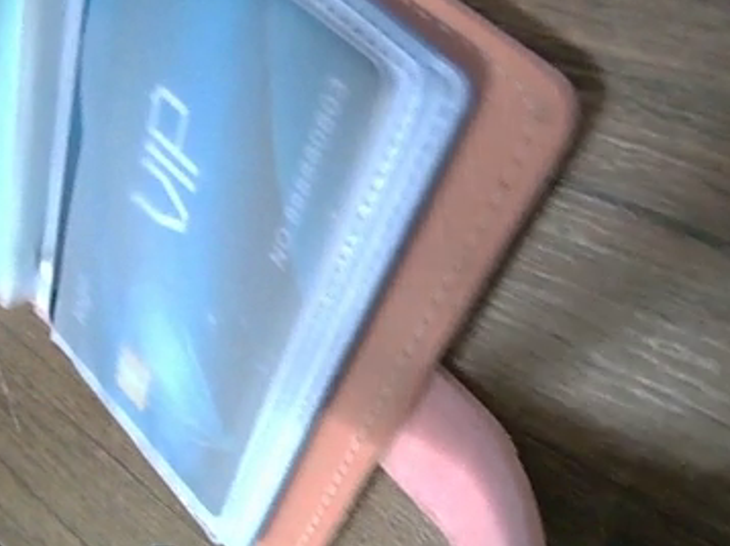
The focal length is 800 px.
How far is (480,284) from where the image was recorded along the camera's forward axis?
0.309 ft

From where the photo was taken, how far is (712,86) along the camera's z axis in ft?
0.234

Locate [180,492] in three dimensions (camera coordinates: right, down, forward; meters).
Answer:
(-0.033, 0.039, 0.141)

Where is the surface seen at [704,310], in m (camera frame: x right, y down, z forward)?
(0.034, 0.004, 0.077)

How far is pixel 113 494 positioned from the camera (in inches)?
7.22

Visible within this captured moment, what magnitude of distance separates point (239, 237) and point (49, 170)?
5.0 cm

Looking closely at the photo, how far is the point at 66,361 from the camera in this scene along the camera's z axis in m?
0.178

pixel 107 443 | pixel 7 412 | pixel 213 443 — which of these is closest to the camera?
pixel 213 443

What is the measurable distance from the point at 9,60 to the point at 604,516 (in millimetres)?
114

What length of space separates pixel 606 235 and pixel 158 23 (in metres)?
0.066

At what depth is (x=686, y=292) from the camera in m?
0.078

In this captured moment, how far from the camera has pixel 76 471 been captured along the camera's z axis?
7.58 inches

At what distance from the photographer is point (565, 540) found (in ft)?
0.320

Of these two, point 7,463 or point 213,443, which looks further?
point 7,463

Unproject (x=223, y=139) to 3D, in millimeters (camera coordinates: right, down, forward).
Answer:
(-19, -17, 106)

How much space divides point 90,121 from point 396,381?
6.4 cm

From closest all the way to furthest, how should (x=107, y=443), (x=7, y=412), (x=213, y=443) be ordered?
1. (x=213, y=443)
2. (x=107, y=443)
3. (x=7, y=412)

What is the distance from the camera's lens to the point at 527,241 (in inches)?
3.51

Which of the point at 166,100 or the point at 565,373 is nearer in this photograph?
the point at 565,373

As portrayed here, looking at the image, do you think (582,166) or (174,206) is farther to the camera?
(174,206)

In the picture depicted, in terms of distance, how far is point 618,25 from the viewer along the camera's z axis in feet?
0.247

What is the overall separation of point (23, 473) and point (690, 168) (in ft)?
0.658
